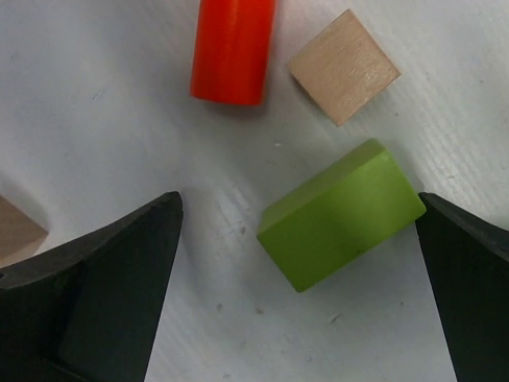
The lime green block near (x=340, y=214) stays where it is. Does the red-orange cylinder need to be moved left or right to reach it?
Right.
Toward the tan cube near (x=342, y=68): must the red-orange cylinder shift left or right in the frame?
Right.
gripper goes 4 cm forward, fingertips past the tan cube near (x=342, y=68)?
Yes.
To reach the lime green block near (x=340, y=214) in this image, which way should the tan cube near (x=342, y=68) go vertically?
Down.
